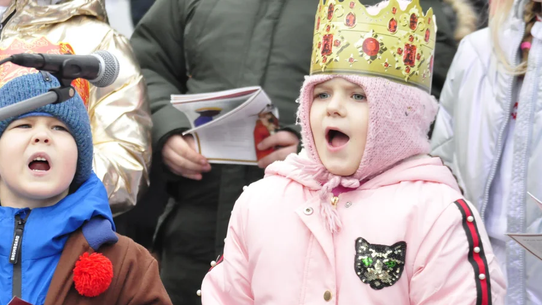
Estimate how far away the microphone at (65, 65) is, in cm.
489.8
